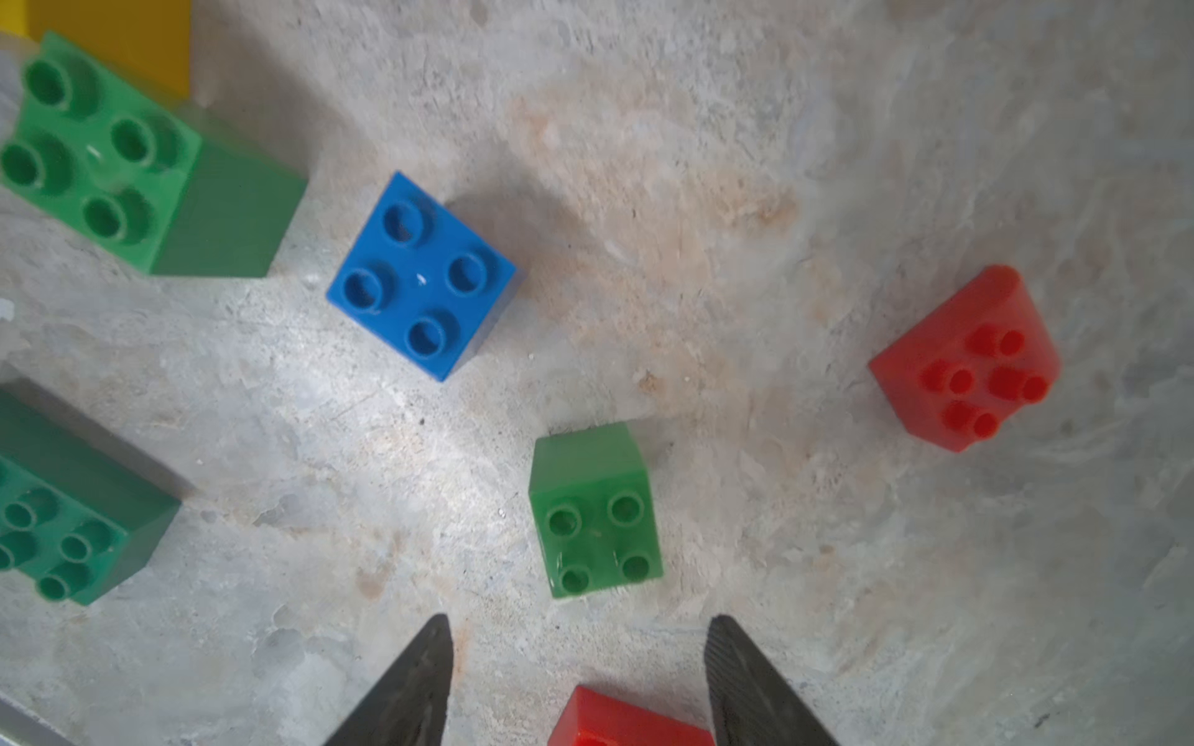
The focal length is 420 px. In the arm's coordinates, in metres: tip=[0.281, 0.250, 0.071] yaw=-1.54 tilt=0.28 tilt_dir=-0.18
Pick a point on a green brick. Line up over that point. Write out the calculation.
Green brick: pixel (594, 510)
Where the gripper would land: (580, 574)
Offset right in the image ≈ 0.004 m
Offset up in the image ≈ 0.017 m
Image right, in the arm's axes = (cos(yaw), sin(yaw)) = (cos(-1.54), sin(-1.54)) = (0.031, -1.000)
Image up, in the arm's axes = (-sin(yaw), cos(yaw)) = (1.000, 0.031)
Move = offset right × image right + offset up × image up = 0.004 × (0.031, -1.000) + 0.017 × (1.000, 0.031) = (0.017, -0.003) m
Target = tip + move = (0.281, 0.250) + (0.017, -0.003) = (0.298, 0.247) m
Length of the move = √(0.017² + (-0.003)²) = 0.017 m
Lined up before the move (within 0.02 m)? 0.017 < 0.02, so yes
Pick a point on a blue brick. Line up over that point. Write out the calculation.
Blue brick: pixel (420, 274)
Where the gripper would land: (580, 574)
Offset right in the image ≈ -0.037 m
Offset up in the image ≈ 0.073 m
Image right, in the arm's axes = (cos(yaw), sin(yaw)) = (cos(-1.54), sin(-1.54)) = (0.031, -1.000)
Image up, in the arm's axes = (-sin(yaw), cos(yaw)) = (1.000, 0.031)
Move = offset right × image right + offset up × image up = -0.037 × (0.031, -1.000) + 0.073 × (1.000, 0.031) = (0.072, 0.039) m
Target = tip + move = (0.281, 0.250) + (0.072, 0.039) = (0.353, 0.289) m
Length of the move = √(0.072² + 0.039²) = 0.082 m
Lined up before the move (within 0.02 m)? 0.082 ≥ 0.02, so no
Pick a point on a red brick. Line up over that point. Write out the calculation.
Red brick: pixel (630, 721)
Where the gripper would land: (580, 574)
Offset right in the image ≈ 0.022 m
Offset up in the image ≈ -0.084 m
Image right, in the arm's axes = (cos(yaw), sin(yaw)) = (cos(-1.54), sin(-1.54)) = (0.031, -1.000)
Image up, in the arm's axes = (-sin(yaw), cos(yaw)) = (1.000, 0.031)
Move = offset right × image right + offset up × image up = 0.022 × (0.031, -1.000) + (-0.084) × (1.000, 0.031) = (-0.083, -0.025) m
Target = tip + move = (0.281, 0.250) + (-0.083, -0.025) = (0.198, 0.225) m
Length of the move = √((-0.083)² + (-0.025)²) = 0.087 m
Lined up before the move (within 0.02 m)? 0.087 ≥ 0.02, so no
